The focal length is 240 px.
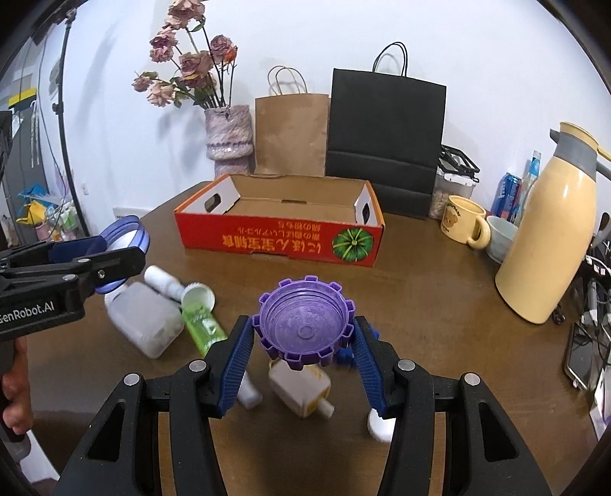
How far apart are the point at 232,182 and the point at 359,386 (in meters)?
0.49

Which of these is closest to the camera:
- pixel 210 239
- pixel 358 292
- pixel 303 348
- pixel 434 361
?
pixel 303 348

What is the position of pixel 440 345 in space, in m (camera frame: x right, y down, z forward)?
(0.160, 0.099, 0.223)

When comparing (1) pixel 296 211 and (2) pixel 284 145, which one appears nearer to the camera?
(1) pixel 296 211

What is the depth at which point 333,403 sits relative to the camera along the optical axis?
0.587ft

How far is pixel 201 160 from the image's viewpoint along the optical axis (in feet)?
2.27

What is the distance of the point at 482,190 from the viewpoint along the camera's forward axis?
1.621 ft

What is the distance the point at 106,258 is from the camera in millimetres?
99

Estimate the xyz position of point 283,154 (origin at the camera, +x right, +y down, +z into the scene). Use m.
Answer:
(-0.048, -0.264, 0.549)

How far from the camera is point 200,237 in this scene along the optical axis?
353mm

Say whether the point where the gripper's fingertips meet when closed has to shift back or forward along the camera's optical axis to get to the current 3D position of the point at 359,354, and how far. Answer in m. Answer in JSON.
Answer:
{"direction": "back", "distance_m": 0.033}

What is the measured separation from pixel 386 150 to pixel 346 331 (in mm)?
453

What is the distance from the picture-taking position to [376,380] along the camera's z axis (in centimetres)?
7.0

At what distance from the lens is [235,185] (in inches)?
20.56

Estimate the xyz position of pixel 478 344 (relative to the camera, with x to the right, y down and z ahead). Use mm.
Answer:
(218, 105, 216)

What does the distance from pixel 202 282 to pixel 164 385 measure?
0.26 meters

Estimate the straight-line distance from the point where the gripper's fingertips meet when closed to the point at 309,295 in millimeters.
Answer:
16

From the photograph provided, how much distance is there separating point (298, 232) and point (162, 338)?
0.22 metres

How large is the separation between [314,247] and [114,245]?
253 mm

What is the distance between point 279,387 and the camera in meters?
0.16

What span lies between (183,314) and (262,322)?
15.2 centimetres

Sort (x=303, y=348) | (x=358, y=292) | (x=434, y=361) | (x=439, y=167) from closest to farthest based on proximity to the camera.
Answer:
(x=303, y=348) < (x=434, y=361) < (x=358, y=292) < (x=439, y=167)

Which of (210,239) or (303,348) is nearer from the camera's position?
(303,348)

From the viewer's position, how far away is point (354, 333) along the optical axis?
0.345ft

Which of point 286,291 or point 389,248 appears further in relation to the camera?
point 389,248

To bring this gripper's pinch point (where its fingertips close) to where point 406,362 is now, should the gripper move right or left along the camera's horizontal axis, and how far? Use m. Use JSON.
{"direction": "right", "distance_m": 0.036}

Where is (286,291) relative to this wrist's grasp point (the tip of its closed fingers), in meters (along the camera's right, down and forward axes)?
(-0.010, -0.019, 0.000)
